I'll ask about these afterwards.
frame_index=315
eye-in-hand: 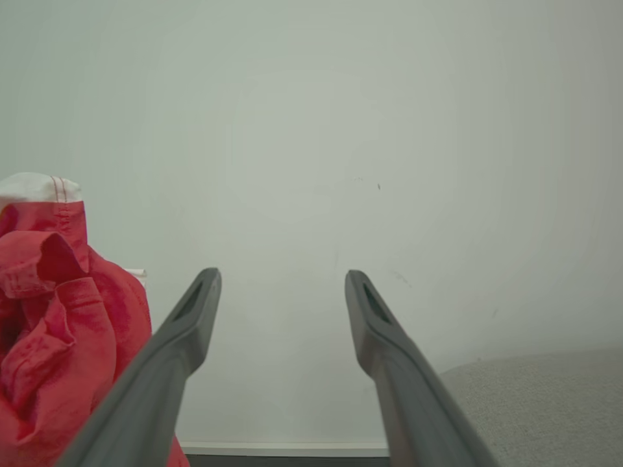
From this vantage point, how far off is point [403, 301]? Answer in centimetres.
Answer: 58.5 centimetres
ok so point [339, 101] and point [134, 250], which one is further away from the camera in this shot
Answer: point [134, 250]
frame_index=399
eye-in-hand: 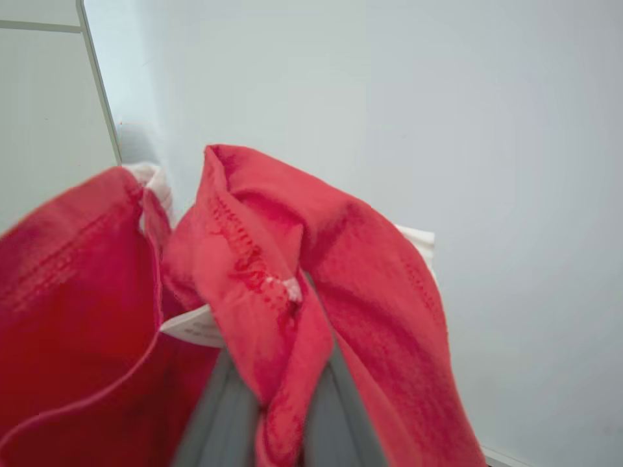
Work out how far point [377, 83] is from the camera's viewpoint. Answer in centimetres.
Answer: 49.0 centimetres
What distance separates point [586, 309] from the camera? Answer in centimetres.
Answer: 41.4 centimetres
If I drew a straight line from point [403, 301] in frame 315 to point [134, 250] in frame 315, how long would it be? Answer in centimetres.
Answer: 53.8 centimetres
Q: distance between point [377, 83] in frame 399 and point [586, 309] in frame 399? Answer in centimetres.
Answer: 41.5 centimetres
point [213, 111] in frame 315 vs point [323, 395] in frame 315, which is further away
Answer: point [323, 395] in frame 315
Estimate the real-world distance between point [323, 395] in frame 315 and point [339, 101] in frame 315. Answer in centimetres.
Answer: 56.1 centimetres
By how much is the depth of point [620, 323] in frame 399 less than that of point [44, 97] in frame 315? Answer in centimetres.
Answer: 18.3 centimetres
